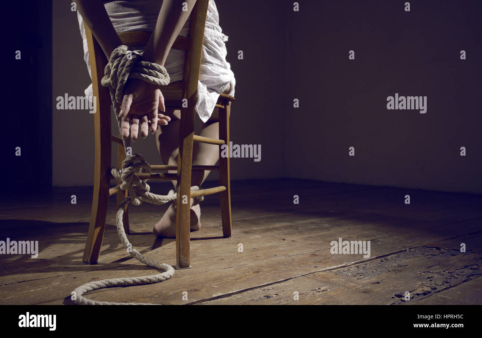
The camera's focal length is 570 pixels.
Depth to the rope knot at [130, 70], please.
Answer: around 1.5 m
Compute the depth of the thick rope in camera coordinates.
Answer: around 1.6 m
What's the range from the camera to the chair rung at [176, 167]?
Answer: around 1.8 m
